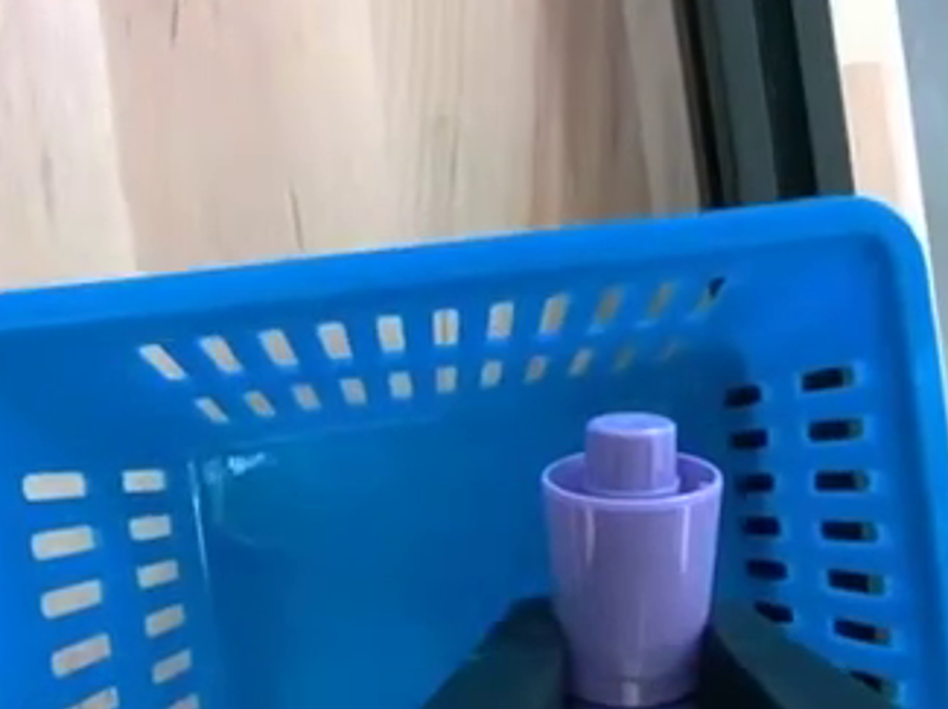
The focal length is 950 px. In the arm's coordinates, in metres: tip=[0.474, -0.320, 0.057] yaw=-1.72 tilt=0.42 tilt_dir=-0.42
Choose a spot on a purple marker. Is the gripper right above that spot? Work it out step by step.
Purple marker: pixel (634, 494)
Spot straight below the gripper: (646, 646)
Gap right in the image ≈ -0.005 m
Gap up in the image ≈ 0.017 m
Image right, in the arm's axes = (cos(yaw), sin(yaw)) = (cos(-1.72), sin(-1.72)) = (-0.149, -0.989)
Image up, in the arm's axes = (-sin(yaw), cos(yaw)) = (0.989, -0.149)
Move = gap right × image right + gap up × image up = -0.005 × (-0.149, -0.989) + 0.017 × (0.989, -0.149) = (0.018, 0.002) m
Target = tip + move = (0.474, -0.320) + (0.018, 0.002) = (0.492, -0.318) m
Length of the move = √(0.018² + 0.002²) = 0.018 m
Lined up (within 0.02 m)? 0.018 < 0.02, so yes
